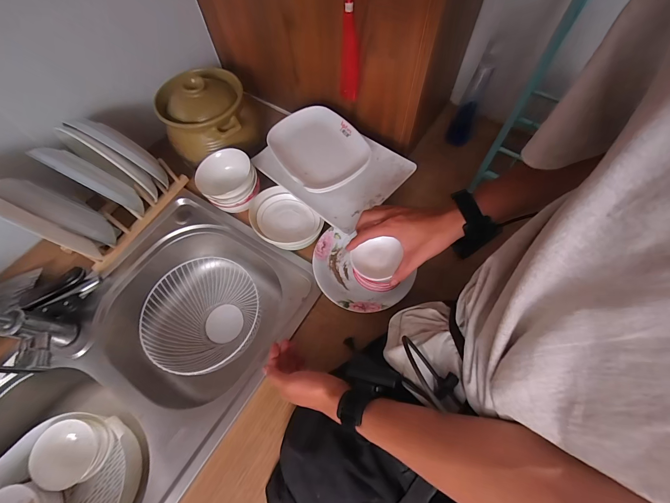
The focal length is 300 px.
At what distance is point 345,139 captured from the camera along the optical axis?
1.926ft

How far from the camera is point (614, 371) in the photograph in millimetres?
199

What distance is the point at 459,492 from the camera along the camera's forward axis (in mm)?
281

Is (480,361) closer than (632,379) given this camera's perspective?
No

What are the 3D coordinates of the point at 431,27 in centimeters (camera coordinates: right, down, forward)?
(16.4, -38.1, 51.2)

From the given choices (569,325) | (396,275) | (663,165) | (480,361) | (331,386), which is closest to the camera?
(663,165)

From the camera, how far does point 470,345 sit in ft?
1.101

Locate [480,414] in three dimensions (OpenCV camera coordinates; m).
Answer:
(0.155, 0.174, 0.321)

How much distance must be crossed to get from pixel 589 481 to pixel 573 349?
0.105 meters

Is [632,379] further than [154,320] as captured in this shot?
No

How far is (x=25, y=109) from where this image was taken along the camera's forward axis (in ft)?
3.020

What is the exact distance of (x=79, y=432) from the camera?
60.0cm

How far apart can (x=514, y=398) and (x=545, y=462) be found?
2.08 inches

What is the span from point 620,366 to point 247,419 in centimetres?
50.2

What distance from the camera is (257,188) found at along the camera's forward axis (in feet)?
2.032

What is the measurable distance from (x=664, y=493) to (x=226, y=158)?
2.263 feet

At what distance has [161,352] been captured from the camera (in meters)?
0.625

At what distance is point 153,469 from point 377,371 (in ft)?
1.352

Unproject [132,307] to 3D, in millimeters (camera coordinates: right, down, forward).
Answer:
(-414, 114, 613)

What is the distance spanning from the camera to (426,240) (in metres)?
0.416

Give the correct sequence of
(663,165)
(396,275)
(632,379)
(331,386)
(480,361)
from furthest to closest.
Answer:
(396,275) > (331,386) > (480,361) > (632,379) > (663,165)

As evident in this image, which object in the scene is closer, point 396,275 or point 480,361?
point 480,361

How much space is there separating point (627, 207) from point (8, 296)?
921mm
